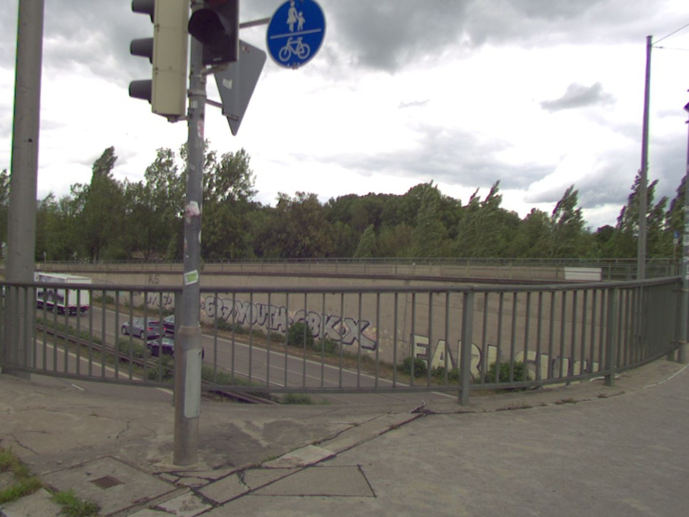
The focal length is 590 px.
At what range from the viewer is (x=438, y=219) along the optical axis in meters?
50.5

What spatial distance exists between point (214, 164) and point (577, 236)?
47.2m

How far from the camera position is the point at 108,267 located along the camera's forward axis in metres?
74.5

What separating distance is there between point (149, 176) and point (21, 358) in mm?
47209

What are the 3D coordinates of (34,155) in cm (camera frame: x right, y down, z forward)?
(-351, -113, 625)

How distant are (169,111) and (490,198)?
46104mm

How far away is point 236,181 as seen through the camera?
252 ft

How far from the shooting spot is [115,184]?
75911 mm

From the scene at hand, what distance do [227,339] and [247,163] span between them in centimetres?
3660

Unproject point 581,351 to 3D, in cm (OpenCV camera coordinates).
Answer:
(1199, 459, 3277)

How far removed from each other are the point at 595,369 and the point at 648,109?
12666mm

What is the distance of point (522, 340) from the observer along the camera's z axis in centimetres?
3454

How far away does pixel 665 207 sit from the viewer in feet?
154

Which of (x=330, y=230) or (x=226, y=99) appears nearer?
(x=226, y=99)

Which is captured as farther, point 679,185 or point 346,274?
point 346,274

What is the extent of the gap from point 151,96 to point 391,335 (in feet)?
120

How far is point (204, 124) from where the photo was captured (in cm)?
363

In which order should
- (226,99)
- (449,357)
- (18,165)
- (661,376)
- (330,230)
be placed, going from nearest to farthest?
(226,99)
(18,165)
(661,376)
(449,357)
(330,230)

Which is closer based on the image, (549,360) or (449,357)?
(549,360)

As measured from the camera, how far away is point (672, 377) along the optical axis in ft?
99.6

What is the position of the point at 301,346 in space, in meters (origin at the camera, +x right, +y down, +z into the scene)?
(-3.23, 6.24, 43.42)

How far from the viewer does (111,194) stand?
74.3 metres

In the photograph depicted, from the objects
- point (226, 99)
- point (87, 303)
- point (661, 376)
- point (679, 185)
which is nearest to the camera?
point (226, 99)
